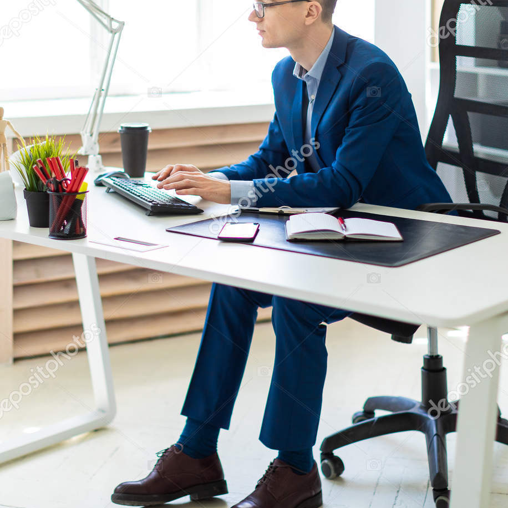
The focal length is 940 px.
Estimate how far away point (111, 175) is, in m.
2.502
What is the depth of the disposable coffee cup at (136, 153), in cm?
251.2
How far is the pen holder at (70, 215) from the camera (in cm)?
195.5
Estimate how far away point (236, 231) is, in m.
1.924
